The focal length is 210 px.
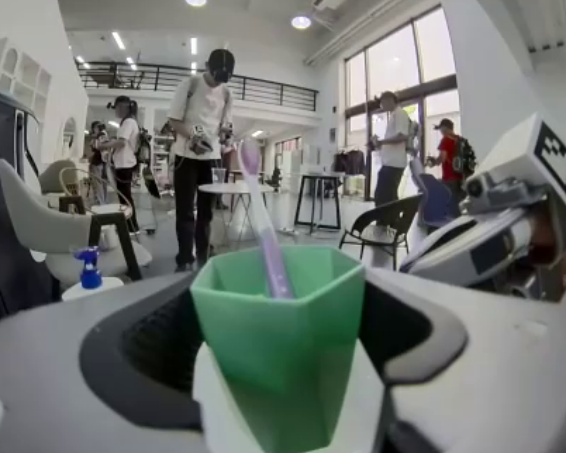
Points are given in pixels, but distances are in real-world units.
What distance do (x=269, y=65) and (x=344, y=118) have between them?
2.910 meters

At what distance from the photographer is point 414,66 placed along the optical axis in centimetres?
337.0

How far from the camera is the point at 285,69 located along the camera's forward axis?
5.498m

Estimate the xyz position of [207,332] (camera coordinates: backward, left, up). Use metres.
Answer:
(-0.099, 0.035, -0.053)

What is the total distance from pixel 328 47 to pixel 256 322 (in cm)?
713.3

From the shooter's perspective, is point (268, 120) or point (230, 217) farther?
point (268, 120)

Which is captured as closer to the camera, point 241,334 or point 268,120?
point 241,334

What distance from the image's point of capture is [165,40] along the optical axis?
13.483 ft

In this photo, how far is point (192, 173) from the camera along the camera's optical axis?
1435 millimetres

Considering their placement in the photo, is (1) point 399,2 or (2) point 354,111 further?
(2) point 354,111

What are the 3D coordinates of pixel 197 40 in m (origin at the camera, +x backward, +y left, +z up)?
(-4.308, 2.520, 5.251)

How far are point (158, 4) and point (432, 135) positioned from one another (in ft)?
25.653

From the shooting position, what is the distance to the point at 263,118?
19.198 ft

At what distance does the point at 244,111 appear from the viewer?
18.096 feet

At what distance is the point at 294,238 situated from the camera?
2.544 meters

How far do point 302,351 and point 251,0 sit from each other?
727.7cm

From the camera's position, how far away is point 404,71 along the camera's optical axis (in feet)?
11.872
